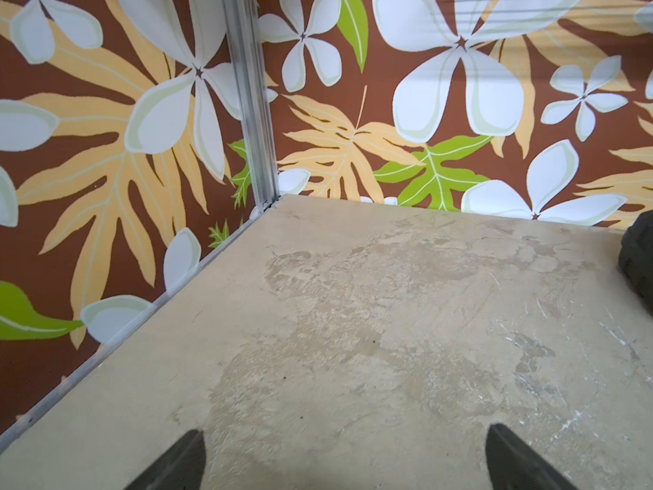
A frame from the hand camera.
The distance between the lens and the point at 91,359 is 31.0 cm.
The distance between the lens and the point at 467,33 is 37.8 cm.
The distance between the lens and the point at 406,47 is 40.9 cm.
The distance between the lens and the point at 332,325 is 27.8 cm.
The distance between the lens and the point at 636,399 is 19.7 cm.
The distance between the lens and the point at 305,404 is 21.7 cm.
